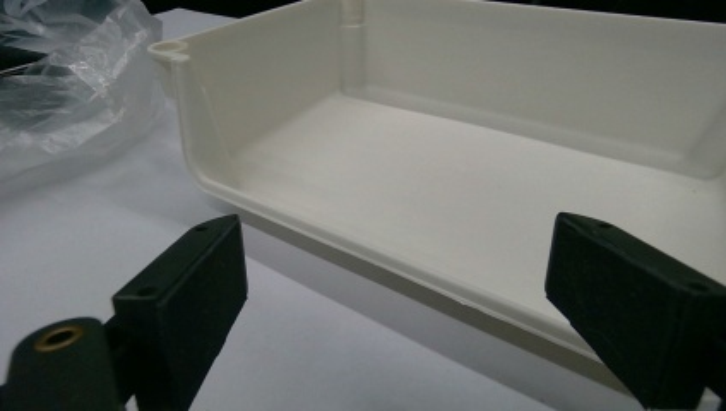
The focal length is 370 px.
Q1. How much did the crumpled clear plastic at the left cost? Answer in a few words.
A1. Can't tell from the photo

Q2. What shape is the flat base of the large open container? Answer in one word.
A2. Rectangular

Q3. Which one is deeper in the image, the tray at pixel (480, 172) or the spot at (466, 40)?
A3. Probably the spot at (466, 40).

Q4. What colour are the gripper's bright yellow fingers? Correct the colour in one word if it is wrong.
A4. Black

